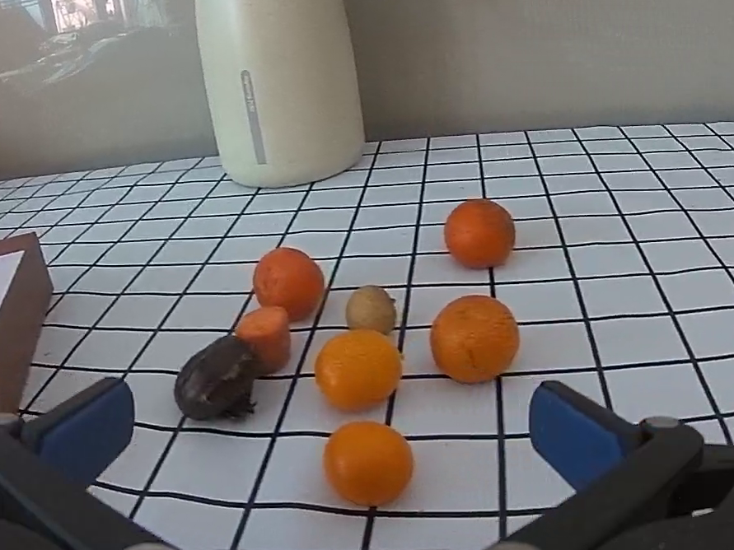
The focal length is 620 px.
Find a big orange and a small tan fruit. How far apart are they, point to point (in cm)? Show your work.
Big orange: at (359, 365), depth: about 24.7 cm
Small tan fruit: at (369, 306), depth: about 29.3 cm
Offset in the image plane: about 2.0 cm
Depth offset = 29.3 - 24.7 = 4.6 cm
Straight-line distance = sqrt(offset in the image plane^2 + depth offset^2) = sqrt(2.0^2 + 4.6^2) = 5.0 cm
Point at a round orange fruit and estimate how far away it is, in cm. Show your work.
Location: (474, 333)
Edges: (431, 348), (518, 329)
Span in the image = sqrt((518 - 431)^2 + (348 - 329)^2) = 89 px
Physical span: about 3.8 cm
Distance from the camera = focal length * physical span / span in the image = 620 * 3.8 / 89 = 26.5 cm
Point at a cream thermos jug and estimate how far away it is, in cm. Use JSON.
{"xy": [273, 28], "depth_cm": 46.1}
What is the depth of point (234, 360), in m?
0.254
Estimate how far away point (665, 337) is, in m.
0.262
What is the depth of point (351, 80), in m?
0.512
